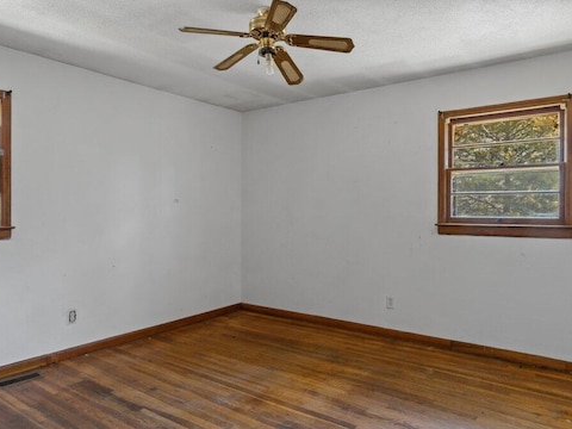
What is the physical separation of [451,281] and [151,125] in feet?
11.2

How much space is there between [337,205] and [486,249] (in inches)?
64.3

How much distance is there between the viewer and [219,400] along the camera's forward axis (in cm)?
290

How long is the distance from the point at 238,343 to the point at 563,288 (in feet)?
9.54

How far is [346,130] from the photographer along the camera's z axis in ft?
15.2

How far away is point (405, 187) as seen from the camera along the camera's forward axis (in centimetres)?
417

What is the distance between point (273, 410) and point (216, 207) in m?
2.95

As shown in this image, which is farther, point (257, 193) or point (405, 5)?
point (257, 193)

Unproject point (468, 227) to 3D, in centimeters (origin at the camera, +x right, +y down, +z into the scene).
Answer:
(168, 11, 378)

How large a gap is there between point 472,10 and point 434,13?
231 millimetres

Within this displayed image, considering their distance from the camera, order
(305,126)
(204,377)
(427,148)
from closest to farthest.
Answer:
(204,377), (427,148), (305,126)

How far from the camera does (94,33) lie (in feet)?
10.2

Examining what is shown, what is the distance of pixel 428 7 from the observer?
2577 millimetres

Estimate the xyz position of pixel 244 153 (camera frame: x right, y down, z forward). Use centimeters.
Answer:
(-53, -81, 555)

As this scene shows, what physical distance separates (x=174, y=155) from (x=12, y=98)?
1614 mm

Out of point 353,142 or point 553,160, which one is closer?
point 553,160

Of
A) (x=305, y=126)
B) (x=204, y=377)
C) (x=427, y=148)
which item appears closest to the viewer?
(x=204, y=377)

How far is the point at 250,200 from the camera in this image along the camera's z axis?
550 cm

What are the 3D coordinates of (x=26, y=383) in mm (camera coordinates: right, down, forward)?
(-1938, 1264, 3251)

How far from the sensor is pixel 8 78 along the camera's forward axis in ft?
11.3

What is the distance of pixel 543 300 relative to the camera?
340 cm

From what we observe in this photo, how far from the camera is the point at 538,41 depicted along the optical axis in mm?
3058

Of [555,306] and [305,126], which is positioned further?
[305,126]
